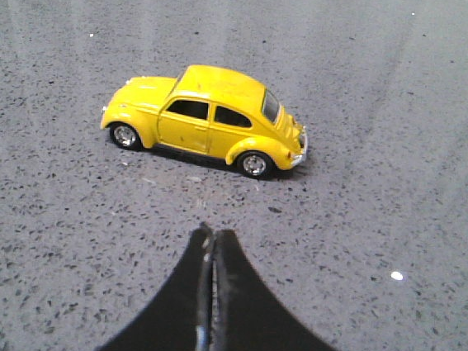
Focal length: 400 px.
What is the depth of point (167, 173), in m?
0.205
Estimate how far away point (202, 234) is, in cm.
10.9
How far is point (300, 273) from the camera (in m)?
0.165
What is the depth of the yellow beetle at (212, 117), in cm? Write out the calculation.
Real span ≈ 10.6 cm
Opposite edges: (114, 95), (307, 138)
Span in pixels = √((307 − 114)² + (138 − 95)²) = 198 px
Depth = focal length × real span / span in pixels = 400 × 10.6 / 198 = 21.4 cm
